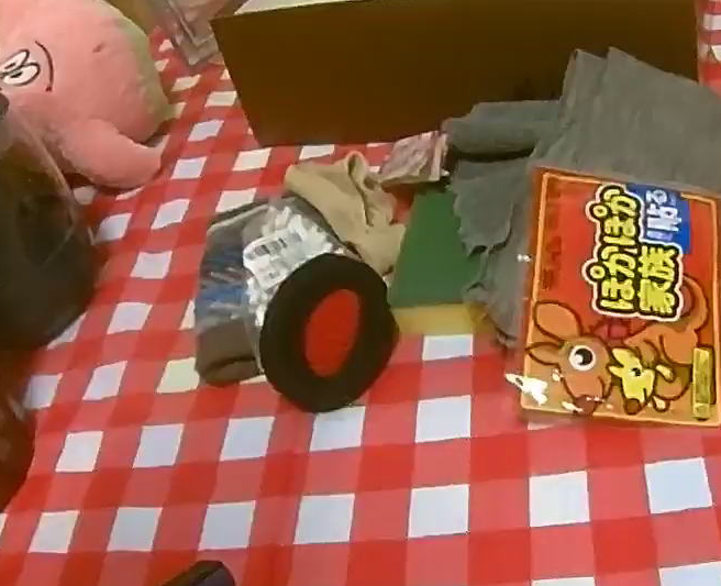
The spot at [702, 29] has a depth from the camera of 0.49 meters.
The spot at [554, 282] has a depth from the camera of 0.40 meters.
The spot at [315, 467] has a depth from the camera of 0.41 meters.
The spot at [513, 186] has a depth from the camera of 0.44 meters.
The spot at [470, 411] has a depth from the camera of 0.40 meters.
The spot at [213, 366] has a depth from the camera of 0.46 meters.
